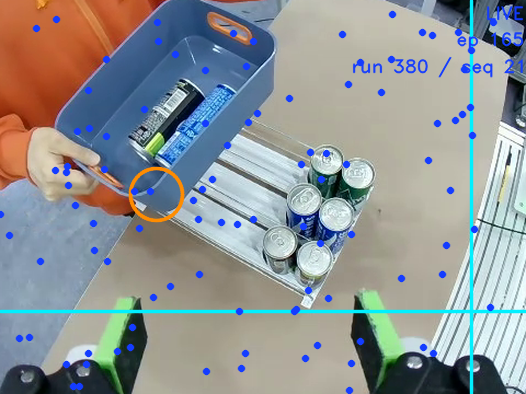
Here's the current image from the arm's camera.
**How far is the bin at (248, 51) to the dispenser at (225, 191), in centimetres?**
28.4cm

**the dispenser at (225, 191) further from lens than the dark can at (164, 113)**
yes

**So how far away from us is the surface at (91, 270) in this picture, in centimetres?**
162.3cm

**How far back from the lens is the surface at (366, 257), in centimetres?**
68.2cm

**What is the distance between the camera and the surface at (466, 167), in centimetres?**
73.5cm

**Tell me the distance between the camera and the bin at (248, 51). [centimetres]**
54.2cm

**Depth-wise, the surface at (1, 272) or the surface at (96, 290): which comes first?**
the surface at (96, 290)

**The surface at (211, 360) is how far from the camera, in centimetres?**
62.9cm

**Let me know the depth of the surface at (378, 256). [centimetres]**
68.2cm

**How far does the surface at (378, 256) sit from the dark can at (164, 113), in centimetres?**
44.1cm

